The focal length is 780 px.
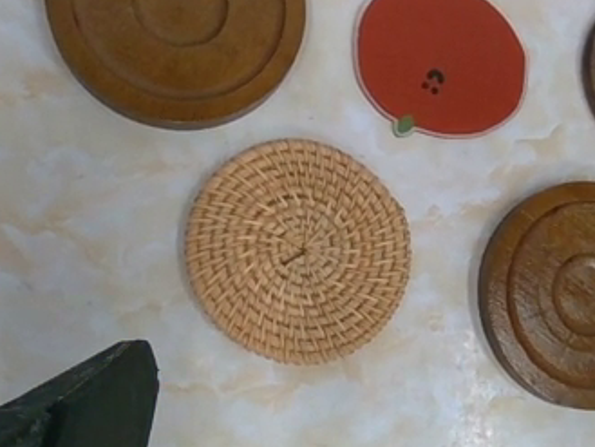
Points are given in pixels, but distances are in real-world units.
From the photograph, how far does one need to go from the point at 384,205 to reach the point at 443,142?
4.6 cm

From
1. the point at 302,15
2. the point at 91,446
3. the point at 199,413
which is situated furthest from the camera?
the point at 302,15

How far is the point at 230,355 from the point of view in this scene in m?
0.338

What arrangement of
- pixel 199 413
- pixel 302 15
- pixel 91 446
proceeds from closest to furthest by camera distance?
1. pixel 91 446
2. pixel 199 413
3. pixel 302 15

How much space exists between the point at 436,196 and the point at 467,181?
0.057 ft

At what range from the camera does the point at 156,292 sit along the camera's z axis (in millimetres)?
337

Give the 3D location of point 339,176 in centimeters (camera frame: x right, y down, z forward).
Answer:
(1.9, -2.1, 35.3)

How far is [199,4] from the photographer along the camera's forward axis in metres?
0.353

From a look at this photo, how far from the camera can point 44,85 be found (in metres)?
0.342

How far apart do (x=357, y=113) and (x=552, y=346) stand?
14.2 cm

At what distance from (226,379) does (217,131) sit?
0.355 ft

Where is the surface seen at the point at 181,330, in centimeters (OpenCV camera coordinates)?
(-4.8, 4.6, 33.6)

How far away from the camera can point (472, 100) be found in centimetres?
37.3

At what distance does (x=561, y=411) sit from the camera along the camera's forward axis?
359mm

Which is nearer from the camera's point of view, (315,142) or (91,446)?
(91,446)

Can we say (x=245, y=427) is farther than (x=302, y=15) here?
No

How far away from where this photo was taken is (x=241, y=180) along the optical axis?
13.53 inches

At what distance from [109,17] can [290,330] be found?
153mm

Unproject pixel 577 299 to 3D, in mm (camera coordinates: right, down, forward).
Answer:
(135, 36, 363)

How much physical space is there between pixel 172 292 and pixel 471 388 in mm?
142

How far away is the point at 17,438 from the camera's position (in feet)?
0.319

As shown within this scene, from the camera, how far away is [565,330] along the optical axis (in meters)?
0.358

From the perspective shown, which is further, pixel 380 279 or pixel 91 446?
pixel 380 279
